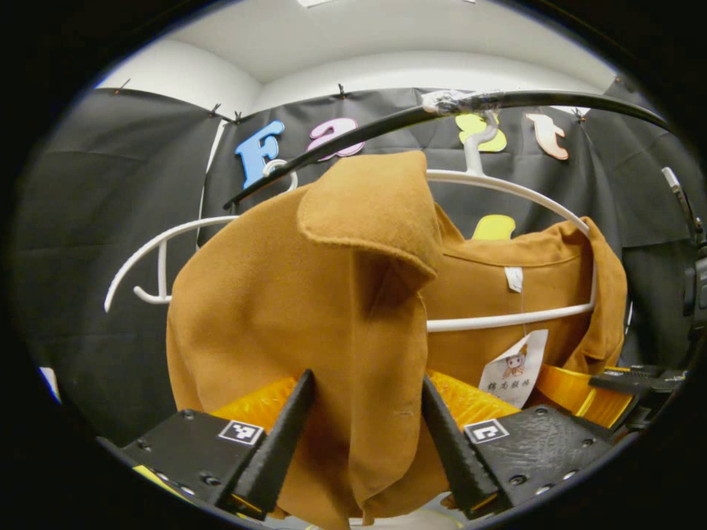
As for the paper tag at <515, 367> and the brown jacket at <308, 294>, the farther away is the paper tag.
The paper tag at <515, 367> lies at a distance from the brown jacket at <308, 294> of about 158 mm.
In the depth comparison of point <294, 99> and point <384, 304>, the closer one is point <384, 304>.
The 3D distance between point <384, 304> and point <294, 99> comes to 1175 mm.
Along the camera's viewing axis, point <501, 164> is 574 mm out.
